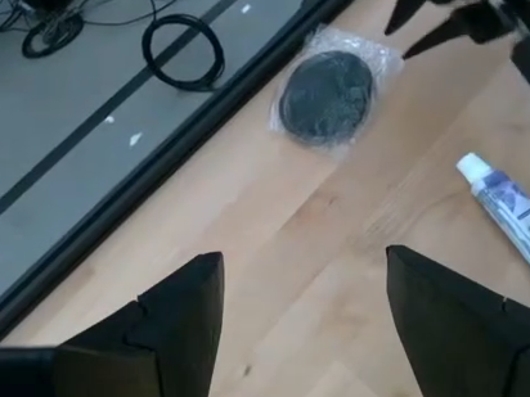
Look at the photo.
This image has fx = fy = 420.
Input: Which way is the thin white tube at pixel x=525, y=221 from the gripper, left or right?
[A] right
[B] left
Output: A
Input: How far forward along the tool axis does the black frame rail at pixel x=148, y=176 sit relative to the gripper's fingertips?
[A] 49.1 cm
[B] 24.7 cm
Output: B
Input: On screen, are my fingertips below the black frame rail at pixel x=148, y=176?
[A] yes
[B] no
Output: A
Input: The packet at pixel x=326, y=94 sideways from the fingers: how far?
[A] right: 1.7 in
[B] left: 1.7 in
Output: A
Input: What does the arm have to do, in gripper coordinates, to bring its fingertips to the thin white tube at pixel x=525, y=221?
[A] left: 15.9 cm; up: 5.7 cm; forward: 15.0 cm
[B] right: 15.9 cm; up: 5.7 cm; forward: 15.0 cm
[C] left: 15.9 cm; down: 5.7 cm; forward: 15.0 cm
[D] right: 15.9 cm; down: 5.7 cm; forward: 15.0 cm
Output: D
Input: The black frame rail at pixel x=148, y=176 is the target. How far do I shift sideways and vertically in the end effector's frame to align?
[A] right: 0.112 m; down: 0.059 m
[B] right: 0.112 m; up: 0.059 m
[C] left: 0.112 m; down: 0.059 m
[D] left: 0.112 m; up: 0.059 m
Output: C
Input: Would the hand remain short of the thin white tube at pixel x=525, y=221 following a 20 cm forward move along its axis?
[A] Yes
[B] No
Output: B
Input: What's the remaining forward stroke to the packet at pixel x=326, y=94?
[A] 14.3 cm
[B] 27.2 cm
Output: B
